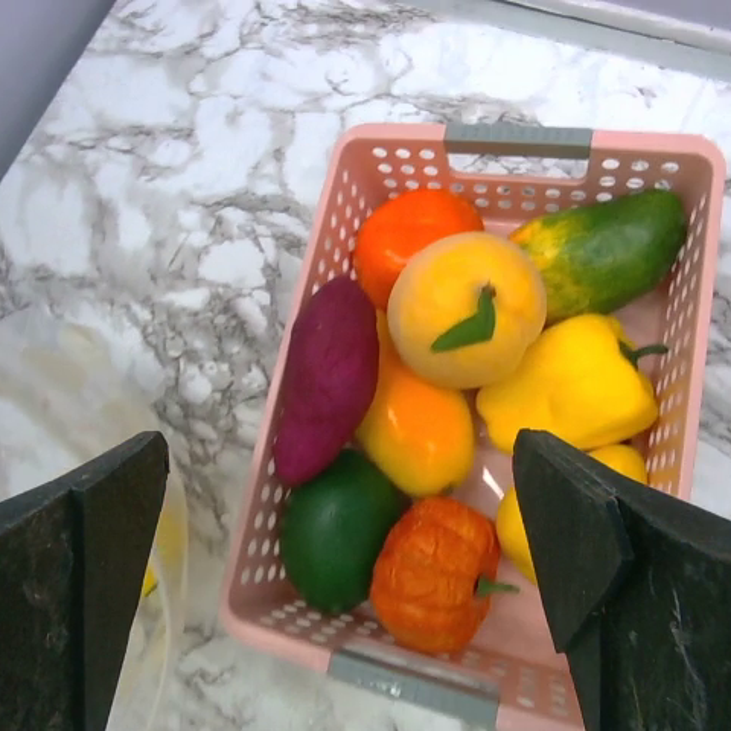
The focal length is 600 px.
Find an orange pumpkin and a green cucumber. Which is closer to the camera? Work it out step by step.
Orange pumpkin: pixel (433, 574), depth ≈ 29.1 cm
Green cucumber: pixel (605, 252), depth ≈ 32.0 cm
Depths: 29.1 < 32.0
Closer to the camera: orange pumpkin
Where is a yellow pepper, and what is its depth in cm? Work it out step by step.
Position in the image: (570, 383)
Endpoints: (488, 433), (631, 362)
Apparent span = √((631 − 488)² + (433 − 362)²) = 160 px
Real span ≈ 8.2 cm
Distance from the camera = focal length × real span ÷ apparent span = 600 × 8.2 ÷ 160 = 30.8 cm
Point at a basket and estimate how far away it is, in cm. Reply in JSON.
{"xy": [381, 678], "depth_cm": 27.7}
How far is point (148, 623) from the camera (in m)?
0.401
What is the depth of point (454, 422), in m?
0.335
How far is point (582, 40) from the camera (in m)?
0.427
